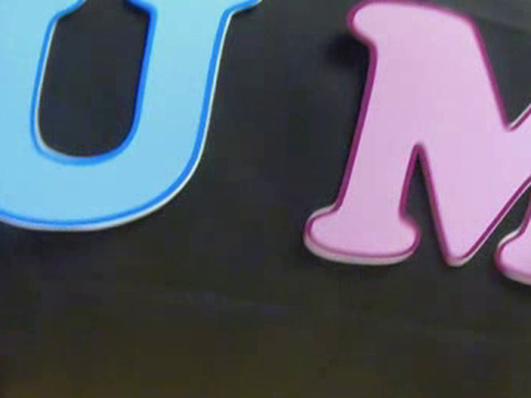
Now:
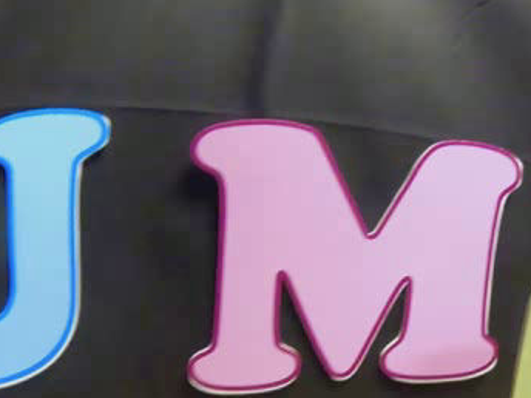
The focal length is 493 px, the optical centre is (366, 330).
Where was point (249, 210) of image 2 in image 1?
[396, 81]
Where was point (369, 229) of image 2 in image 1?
[509, 121]
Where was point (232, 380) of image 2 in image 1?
[348, 244]
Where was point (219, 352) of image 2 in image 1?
[341, 214]
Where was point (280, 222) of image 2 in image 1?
[425, 98]
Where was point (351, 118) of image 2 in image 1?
[504, 18]
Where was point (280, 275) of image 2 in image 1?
[417, 147]
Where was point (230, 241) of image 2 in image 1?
[373, 107]
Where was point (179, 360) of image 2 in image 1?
[297, 217]
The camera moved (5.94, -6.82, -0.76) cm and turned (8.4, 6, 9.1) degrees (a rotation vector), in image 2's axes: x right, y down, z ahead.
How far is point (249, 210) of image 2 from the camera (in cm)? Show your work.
Same point in image 1: (396, 81)
Lens distortion: too large to triangulate
Depth by eye: about 45.8 cm
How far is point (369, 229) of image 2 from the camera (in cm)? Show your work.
Same point in image 1: (509, 121)
Lens distortion: too large to triangulate
Depth by eye: about 50.2 cm
